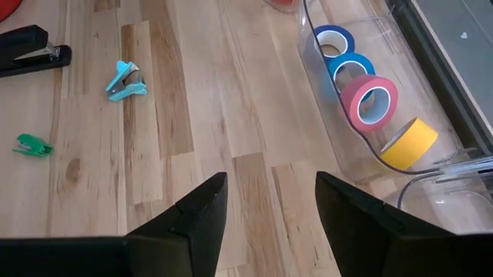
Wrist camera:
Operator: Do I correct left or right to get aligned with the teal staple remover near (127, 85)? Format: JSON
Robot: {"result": "left"}
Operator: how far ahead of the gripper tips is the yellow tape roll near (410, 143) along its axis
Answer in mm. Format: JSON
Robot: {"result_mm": 127}
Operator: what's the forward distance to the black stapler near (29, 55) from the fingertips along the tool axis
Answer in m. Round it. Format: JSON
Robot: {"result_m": 0.27}
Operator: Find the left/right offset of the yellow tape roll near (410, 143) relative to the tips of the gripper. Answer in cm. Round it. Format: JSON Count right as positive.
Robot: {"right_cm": 14}
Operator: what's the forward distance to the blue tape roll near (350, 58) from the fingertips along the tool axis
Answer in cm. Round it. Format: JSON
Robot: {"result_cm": 21}
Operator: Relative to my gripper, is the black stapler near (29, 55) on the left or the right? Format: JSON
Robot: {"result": "left"}
